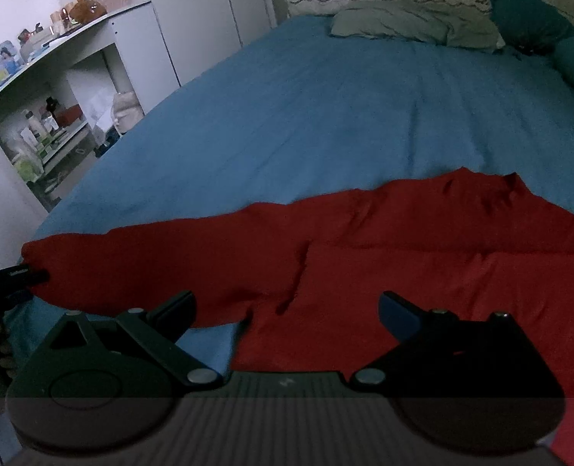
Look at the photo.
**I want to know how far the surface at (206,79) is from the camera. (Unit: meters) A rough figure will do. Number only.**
0.64

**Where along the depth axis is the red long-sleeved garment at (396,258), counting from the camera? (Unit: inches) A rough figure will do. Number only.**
9

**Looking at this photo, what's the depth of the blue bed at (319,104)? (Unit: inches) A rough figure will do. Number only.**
18

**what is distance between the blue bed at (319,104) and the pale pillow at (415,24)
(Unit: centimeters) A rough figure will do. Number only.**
67

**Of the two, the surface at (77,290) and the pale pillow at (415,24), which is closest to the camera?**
surface at (77,290)

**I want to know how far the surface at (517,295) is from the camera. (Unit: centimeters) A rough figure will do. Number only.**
18

